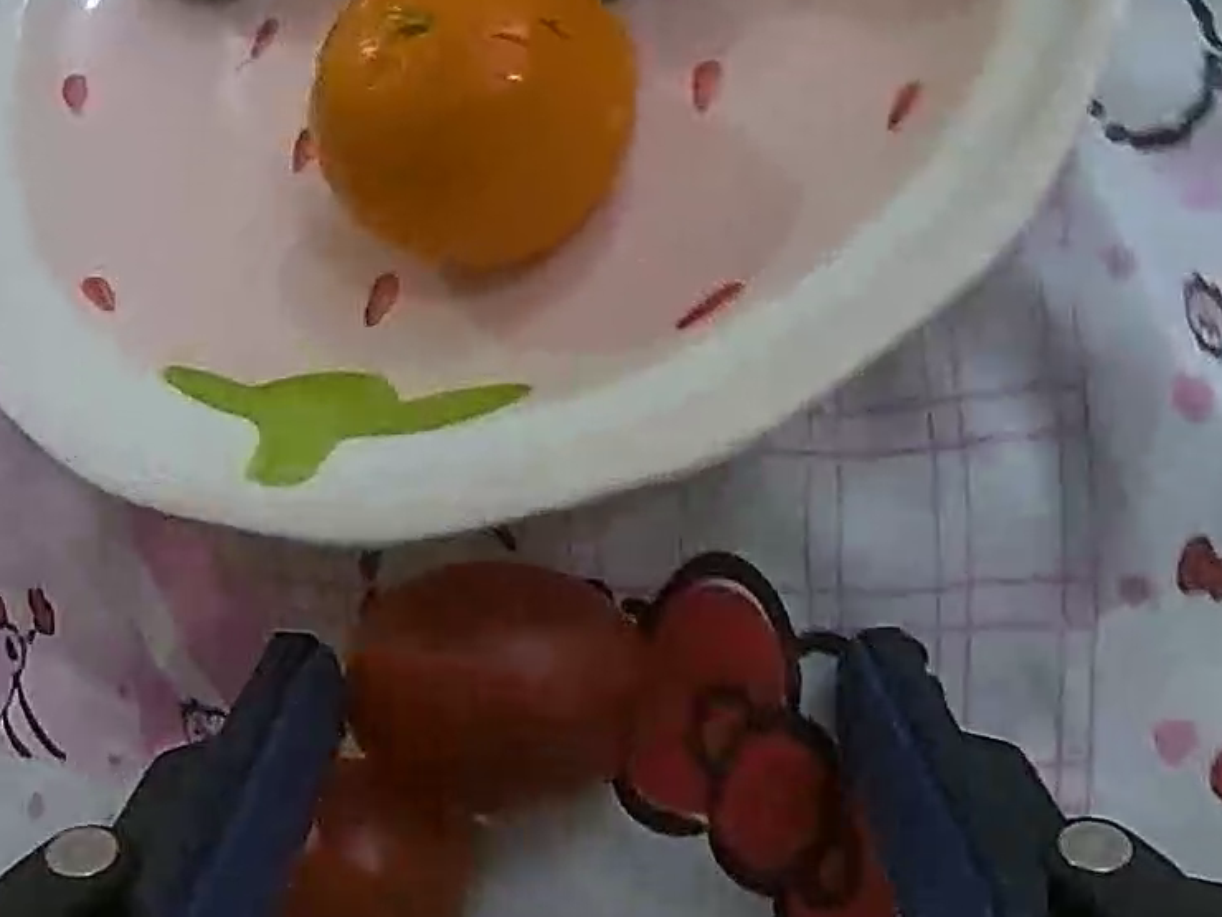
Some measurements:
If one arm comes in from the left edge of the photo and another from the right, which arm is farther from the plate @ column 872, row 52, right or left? left
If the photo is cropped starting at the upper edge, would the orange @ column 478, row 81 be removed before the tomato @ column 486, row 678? yes
